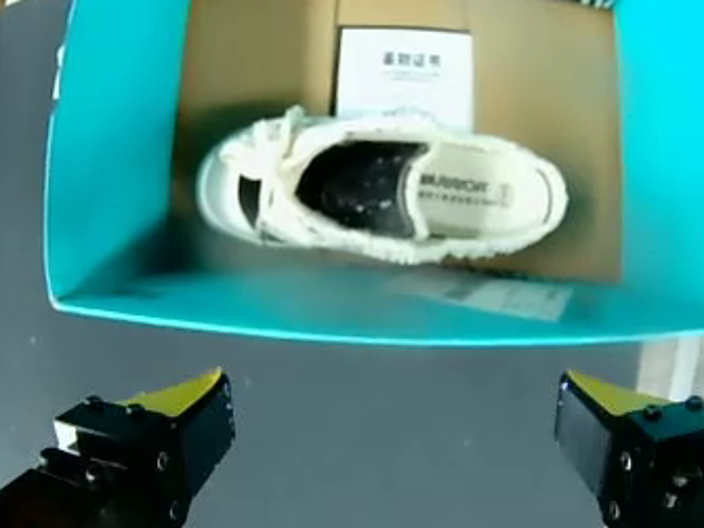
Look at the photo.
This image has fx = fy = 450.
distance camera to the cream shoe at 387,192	255 mm.
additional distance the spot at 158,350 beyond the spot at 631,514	311 mm.
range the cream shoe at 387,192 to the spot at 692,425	209 mm.
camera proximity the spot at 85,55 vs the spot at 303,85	The spot at 85,55.
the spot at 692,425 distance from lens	65 mm.
